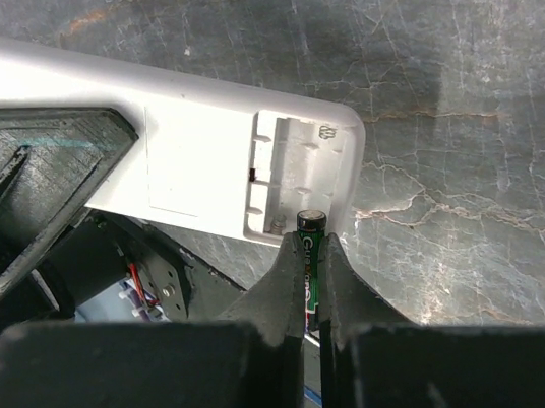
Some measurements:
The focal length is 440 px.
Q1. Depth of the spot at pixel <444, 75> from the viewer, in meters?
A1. 0.139 meters

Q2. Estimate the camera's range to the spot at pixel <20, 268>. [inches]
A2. 6.2 inches

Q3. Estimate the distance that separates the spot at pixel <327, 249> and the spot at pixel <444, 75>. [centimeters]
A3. 7.0 centimeters

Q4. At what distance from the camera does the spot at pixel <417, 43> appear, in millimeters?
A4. 140 millimeters

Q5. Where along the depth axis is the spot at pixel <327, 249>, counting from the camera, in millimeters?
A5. 125 millimeters

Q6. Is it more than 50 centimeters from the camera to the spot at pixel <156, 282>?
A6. no

